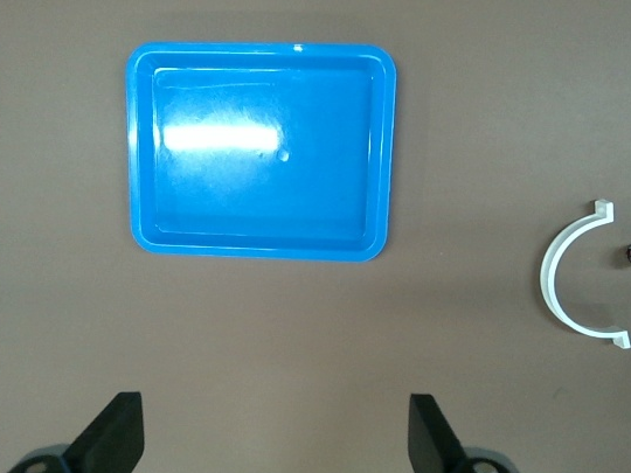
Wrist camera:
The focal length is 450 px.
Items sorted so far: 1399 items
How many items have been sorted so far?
So far, 1399 items have been sorted.
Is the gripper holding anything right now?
No, nothing.
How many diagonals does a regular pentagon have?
A regular pentagon has five diagonals.
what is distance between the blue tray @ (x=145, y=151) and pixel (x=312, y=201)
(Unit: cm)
22.7 centimeters
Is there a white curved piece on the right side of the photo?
Yes, there is.
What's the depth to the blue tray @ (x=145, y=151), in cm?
58.4 centimeters
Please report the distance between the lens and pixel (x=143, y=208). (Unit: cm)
58.8 centimeters
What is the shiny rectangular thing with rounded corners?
It is a shallow blue tray.
